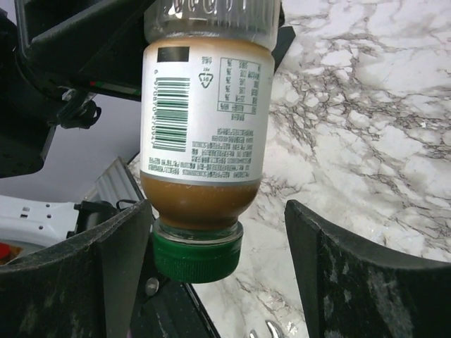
Query: If the marble were moved to exactly where the bottle @ (x=208, y=63) is, would it look smaller in the photo?
Result: no
Query: Imagine wiping the image blank with a sideways stroke beginning at the right border. Does the marble vanish ahead of the centre point?
Result: yes
Query: In an unmirrored copy of the camera image, which side of the bottle @ (x=208, y=63) would the marble appear on: right or left?
Result: right
Query: Were the two exactly the same model, which would appear tinier in this gripper's view, the bottle @ (x=208, y=63) or the marble?
Result: the marble
